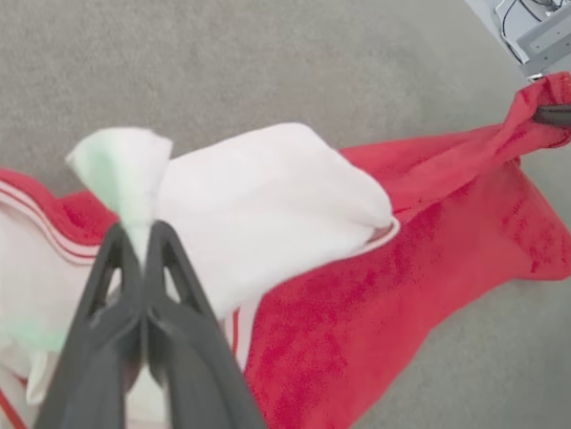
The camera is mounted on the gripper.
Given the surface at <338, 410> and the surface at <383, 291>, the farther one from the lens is the surface at <383, 291>.
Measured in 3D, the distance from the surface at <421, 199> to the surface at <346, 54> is 12.0 cm.
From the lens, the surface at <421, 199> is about 32.7 cm away.
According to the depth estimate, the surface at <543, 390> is 37.5 cm from the camera.
